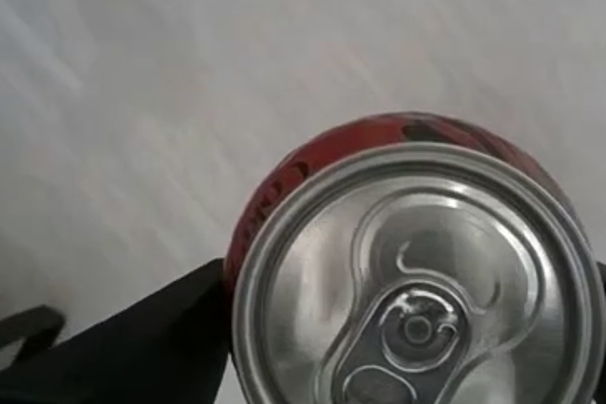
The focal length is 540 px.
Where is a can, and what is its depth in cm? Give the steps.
Location: (413, 278)
Opposite edges: (233, 296), (601, 296)
Apparent size = 601 - 233 = 368 px
Physical size ≈ 5.4 cm
Depth = focal length × physical size / apparent size = 540 × 5.4 / 368 = 7.9 cm
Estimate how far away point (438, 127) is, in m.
0.082
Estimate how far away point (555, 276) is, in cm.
7.8
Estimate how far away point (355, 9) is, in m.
0.202
